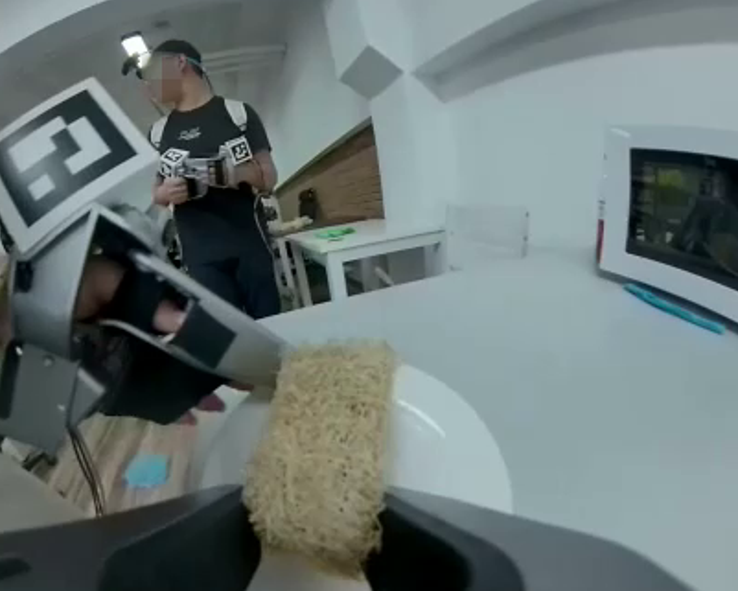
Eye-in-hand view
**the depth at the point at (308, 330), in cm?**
34.2 cm

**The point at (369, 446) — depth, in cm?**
8.3 cm

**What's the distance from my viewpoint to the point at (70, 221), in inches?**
2.5 in

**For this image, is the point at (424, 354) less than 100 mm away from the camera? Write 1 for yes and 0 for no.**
0

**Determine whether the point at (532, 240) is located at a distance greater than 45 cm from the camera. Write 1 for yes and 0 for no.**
1

